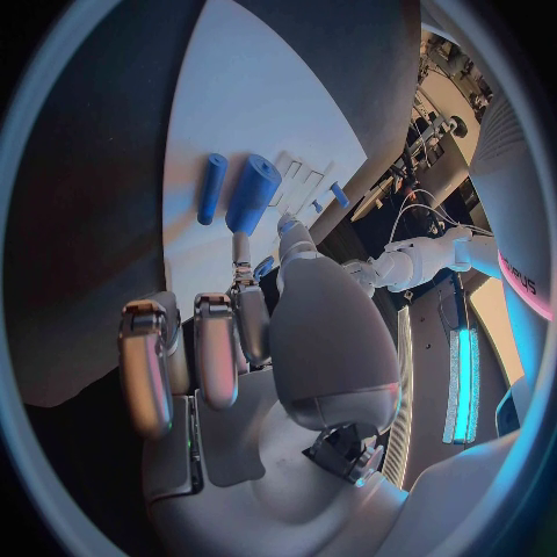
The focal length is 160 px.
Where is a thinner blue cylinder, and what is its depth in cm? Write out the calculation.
Location: (212, 187)
Edge pixels: (203, 224), (219, 154)
Apparent size = sqrt((219 - 203)**2 + (224 - 154)**2) = 72 px
Real size ~ 4.8 cm
Distance from the camera = focal length * real size / apparent size = 160 * 4.8 / 72 = 10.7 cm
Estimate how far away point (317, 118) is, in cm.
12.0
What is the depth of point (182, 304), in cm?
24.7
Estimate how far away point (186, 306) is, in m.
0.265
